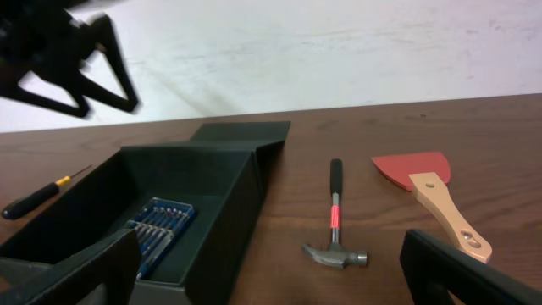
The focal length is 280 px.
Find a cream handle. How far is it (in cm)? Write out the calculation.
Pixel: (432, 194)
Edges: (416, 174), (487, 262)
Apparent size = sqrt((487 - 416)^2 + (262 - 174)^2) = 113 px
Real size: about 12.5 cm
Distance = focal length * real size / apparent size = 280 * 12.5 / 113 = 31.0 cm
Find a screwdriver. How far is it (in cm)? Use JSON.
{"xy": [21, 207], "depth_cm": 40.9}
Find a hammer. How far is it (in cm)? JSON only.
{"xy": [337, 257], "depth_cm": 26.8}
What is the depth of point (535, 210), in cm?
29.7
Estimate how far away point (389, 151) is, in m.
0.43
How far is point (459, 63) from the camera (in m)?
0.52
